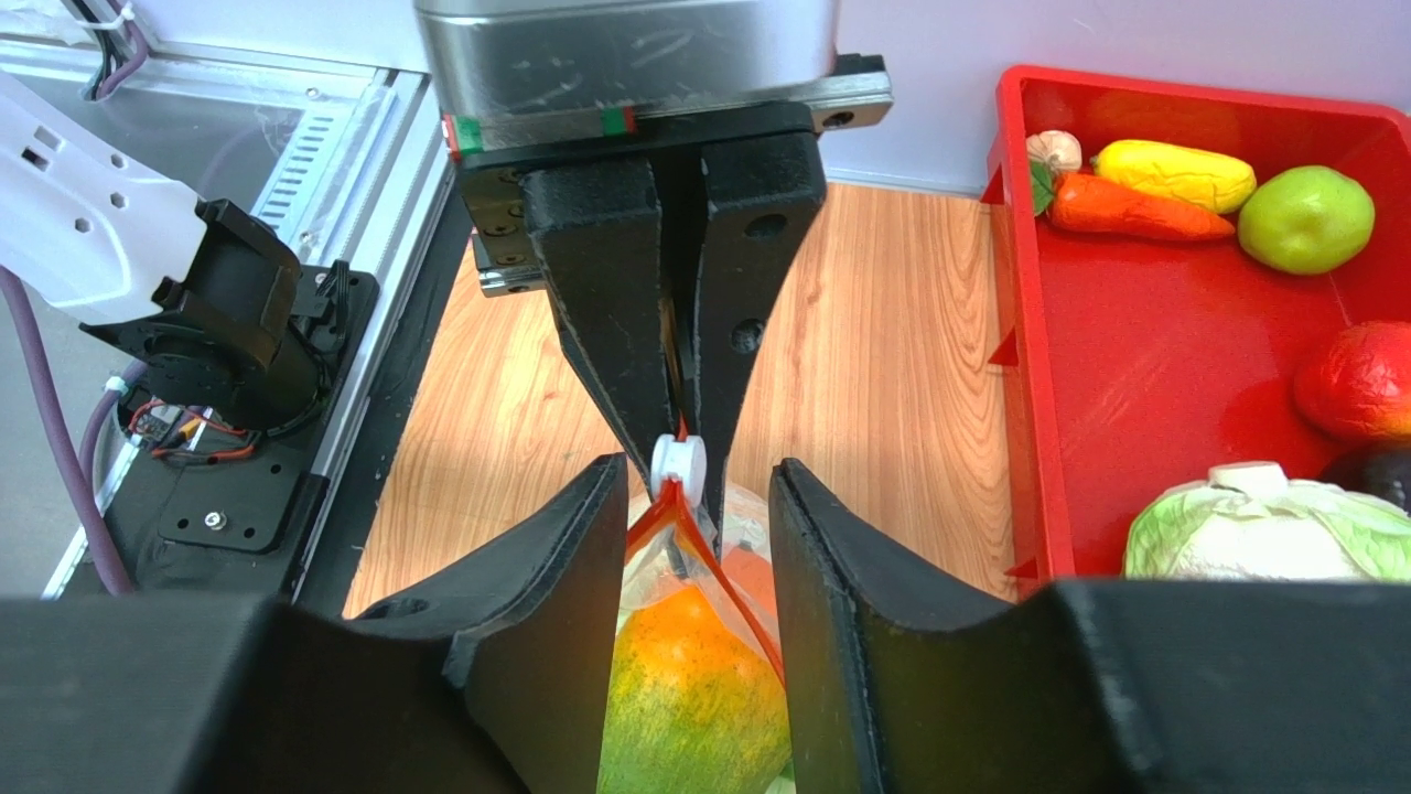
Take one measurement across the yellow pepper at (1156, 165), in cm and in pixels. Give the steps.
Actual size ≈ 11.2 cm
Edges: (1101, 150), (1251, 193)
Size in the image = √((1251 - 1101)² + (193 - 150)²) = 156 px
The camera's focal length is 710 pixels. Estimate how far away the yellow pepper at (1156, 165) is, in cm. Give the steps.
Distance = focal length · actual size / size in the image = 710 · 11.2 / 156 = 51.0 cm
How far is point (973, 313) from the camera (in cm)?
51.1
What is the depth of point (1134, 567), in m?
0.38
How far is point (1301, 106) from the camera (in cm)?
50.8
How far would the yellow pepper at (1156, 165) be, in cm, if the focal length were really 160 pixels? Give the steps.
Distance = focal length · actual size / size in the image = 160 · 11.2 / 156 = 11.5 cm
